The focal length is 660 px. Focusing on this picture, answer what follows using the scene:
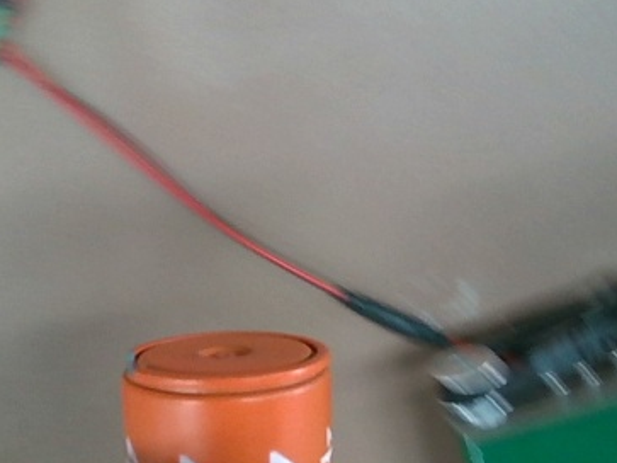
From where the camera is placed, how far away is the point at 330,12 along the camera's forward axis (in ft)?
0.975

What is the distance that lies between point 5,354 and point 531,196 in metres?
0.267

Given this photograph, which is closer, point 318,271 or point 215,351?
point 215,351

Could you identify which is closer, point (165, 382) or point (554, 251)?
point (165, 382)

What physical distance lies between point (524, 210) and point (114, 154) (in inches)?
7.68

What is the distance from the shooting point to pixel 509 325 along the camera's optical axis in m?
0.333

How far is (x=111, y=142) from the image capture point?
0.299 meters

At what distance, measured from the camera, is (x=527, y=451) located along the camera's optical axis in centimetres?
27.3

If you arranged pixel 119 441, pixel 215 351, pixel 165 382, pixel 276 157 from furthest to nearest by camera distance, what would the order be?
pixel 119 441, pixel 276 157, pixel 215 351, pixel 165 382

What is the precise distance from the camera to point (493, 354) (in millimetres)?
283

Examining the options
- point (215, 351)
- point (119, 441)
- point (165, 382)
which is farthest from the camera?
point (119, 441)

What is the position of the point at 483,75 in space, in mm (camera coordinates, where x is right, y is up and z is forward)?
(79, 70, 308)

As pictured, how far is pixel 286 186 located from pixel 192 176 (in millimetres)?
44

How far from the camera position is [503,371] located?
0.876 ft

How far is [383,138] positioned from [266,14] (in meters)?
0.076

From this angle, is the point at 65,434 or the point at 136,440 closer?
the point at 136,440

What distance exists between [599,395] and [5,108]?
28.3 cm

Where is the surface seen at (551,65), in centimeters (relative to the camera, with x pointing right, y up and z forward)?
(11.1, 7.5, 31.0)

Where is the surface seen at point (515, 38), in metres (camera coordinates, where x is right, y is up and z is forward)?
(0.093, 0.087, 0.306)

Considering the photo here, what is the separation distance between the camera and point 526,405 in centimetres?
27.2

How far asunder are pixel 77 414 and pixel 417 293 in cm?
18.1

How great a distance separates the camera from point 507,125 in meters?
0.314

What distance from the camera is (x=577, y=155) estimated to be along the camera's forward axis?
319 mm
